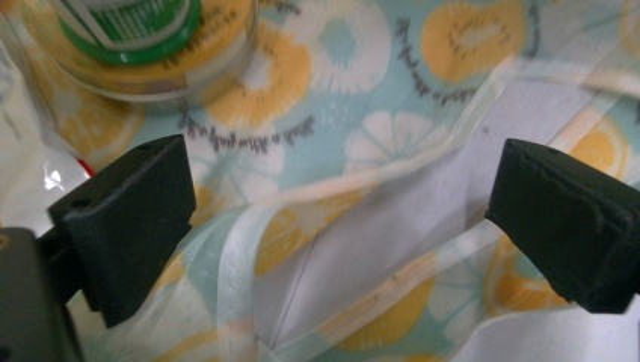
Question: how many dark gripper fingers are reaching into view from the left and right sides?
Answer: There are two gripper fingers.

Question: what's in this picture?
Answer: Two dark gripper fingers over fruit-patterned fabric with pale edging and a whitish underside, with round containers at the top left.

Question: dist pixel column 192, row 239 to the point located at column 144, row 38 in m? Tell me briefly.
Answer: ~0.057 m

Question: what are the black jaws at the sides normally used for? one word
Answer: Gripping

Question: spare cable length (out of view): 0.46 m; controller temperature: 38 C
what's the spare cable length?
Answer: 0.46 m

Question: I'm trying to figure out if pixel column 23, row 288 or the point located at column 144, row 38 is closer to the camera. Which? Tell me briefly.
Answer: Going with pixel column 23, row 288.

